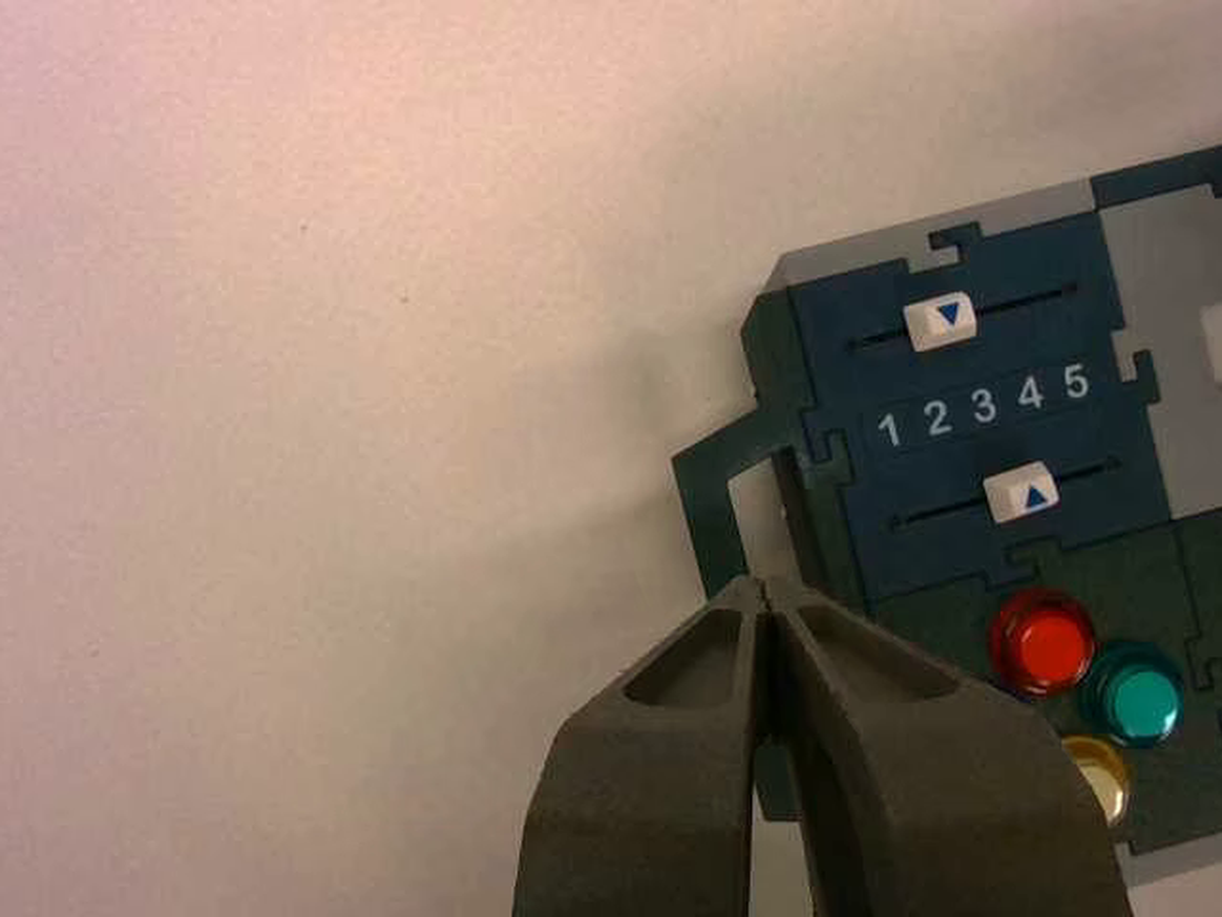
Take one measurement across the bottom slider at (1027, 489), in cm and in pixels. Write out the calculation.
Physical size ≈ 2.0 cm
Edge pixels: (988, 502), (1055, 480)
Apparent size = √((1055 - 988)² + (502 - 480)²) = 71 px
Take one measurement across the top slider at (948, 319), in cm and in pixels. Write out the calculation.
Physical size ≈ 2.0 cm
Edge pixels: (908, 329), (975, 314)
Apparent size = √((975 - 908)² + (329 - 314)²) = 69 px
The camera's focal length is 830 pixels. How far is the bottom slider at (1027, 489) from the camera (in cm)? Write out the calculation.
Depth = focal length × physical size / apparent size = 830 × 2.0 / 71 = 23.4 cm
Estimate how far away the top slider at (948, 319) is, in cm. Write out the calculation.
Depth = focal length × physical size / apparent size = 830 × 2.0 / 69 = 24.1 cm
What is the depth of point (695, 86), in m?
0.33
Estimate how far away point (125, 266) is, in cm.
33.0
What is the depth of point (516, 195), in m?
0.33
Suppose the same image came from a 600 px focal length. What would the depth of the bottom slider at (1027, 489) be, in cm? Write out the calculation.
Depth = focal length × physical size / apparent size = 600 × 2.0 / 71 = 16.9 cm
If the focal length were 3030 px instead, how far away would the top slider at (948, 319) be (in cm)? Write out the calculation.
Depth = focal length × physical size / apparent size = 3030 × 2.0 / 69 = 87.8 cm
